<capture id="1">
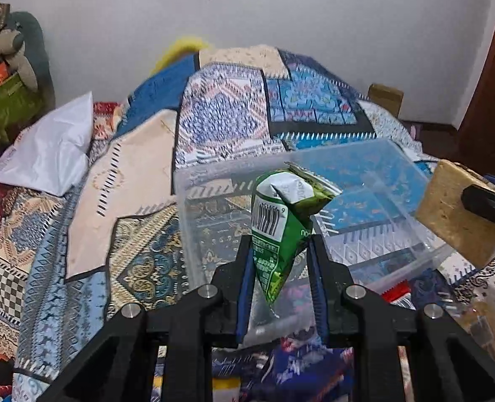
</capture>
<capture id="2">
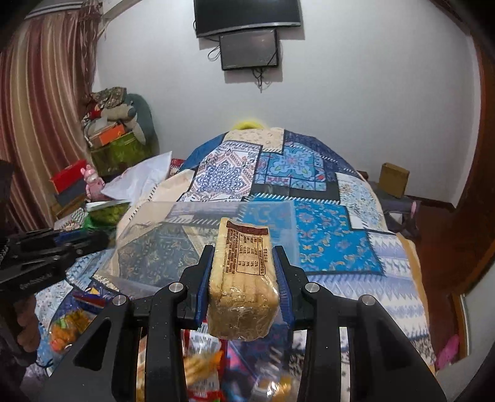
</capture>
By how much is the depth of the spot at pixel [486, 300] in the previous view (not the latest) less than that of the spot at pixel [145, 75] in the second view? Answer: 1079 millimeters
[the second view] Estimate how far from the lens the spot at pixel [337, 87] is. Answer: Approximately 987 millimeters
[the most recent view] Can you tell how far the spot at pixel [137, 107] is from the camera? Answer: Approximately 1344 millimeters
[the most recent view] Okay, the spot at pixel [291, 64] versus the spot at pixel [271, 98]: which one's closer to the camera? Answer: The spot at pixel [291, 64]
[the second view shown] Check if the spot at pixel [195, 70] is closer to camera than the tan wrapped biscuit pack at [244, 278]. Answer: Nope
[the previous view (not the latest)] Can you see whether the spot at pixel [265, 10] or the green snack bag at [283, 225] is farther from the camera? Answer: The spot at pixel [265, 10]
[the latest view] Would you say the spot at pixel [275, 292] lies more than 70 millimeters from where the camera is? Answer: Yep
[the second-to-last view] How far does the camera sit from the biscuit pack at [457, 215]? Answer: Approximately 136 millimeters
